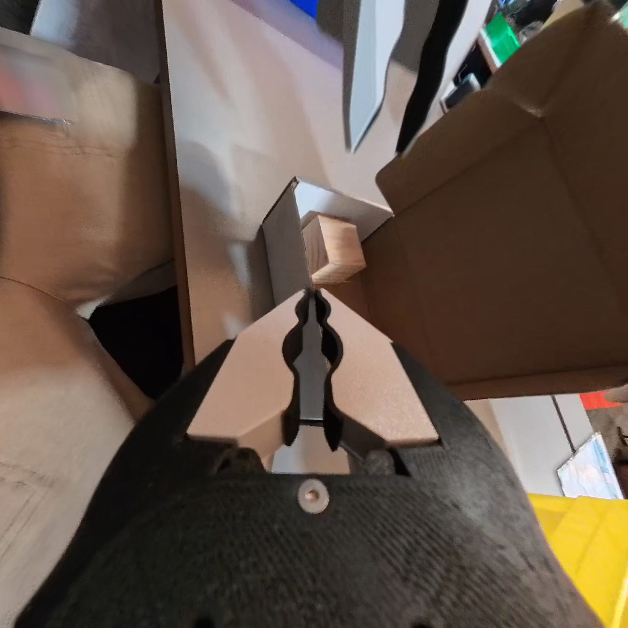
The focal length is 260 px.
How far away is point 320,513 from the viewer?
49 millimetres

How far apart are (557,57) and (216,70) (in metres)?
0.249

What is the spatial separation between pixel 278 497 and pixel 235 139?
0.850ft

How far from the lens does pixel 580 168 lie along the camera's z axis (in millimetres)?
139

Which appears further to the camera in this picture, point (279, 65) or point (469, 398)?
point (279, 65)

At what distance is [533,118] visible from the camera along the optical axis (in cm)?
15.3

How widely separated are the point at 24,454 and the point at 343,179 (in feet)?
1.106

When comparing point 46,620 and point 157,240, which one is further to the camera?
point 157,240

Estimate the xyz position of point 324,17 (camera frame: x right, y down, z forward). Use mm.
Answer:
(5, -149, 132)

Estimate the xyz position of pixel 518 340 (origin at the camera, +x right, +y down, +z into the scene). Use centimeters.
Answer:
(12.5, 1.6, 16.1)

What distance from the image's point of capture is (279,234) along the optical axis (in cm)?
18.6

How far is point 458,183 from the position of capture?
0.188m

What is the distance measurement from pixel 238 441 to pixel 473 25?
0.210 meters

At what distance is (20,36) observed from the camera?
20.9 cm

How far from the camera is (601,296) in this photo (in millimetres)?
136

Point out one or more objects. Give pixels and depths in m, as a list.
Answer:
- raised brown lid [510,237]: 0.165 m
- cube [336,248]: 0.193 m
- yellow bin [578,550]: 0.193 m

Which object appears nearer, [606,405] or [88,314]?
[88,314]

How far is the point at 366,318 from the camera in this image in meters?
0.247
